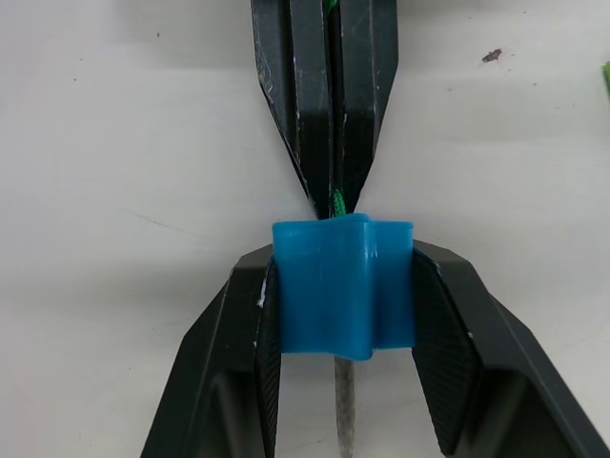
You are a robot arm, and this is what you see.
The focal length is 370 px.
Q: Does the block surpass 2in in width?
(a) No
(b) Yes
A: a
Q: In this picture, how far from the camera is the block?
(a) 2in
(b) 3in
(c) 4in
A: b
